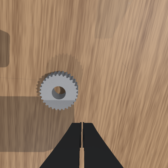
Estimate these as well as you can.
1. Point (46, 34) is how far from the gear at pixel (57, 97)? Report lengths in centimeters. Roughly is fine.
6
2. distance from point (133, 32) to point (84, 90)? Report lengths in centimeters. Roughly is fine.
7
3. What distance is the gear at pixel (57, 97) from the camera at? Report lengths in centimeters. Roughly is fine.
15
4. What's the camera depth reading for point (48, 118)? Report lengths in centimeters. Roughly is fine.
17
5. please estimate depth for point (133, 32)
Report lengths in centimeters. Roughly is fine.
15
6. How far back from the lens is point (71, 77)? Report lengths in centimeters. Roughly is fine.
15
